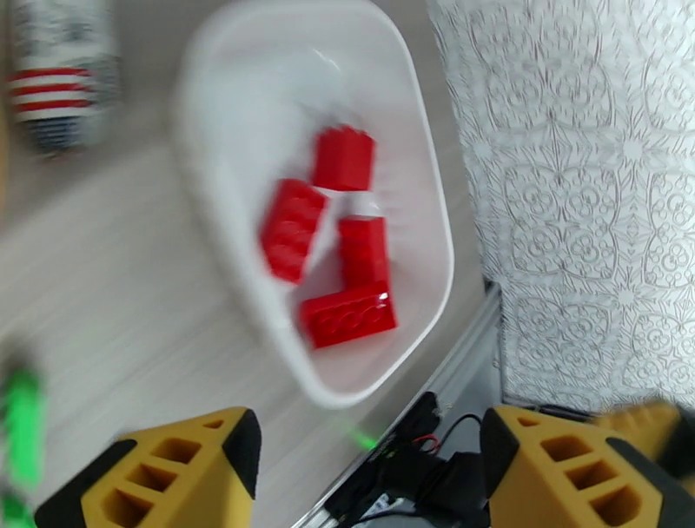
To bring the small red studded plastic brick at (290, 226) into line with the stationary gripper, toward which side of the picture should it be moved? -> Right.
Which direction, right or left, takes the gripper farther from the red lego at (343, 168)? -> Right.
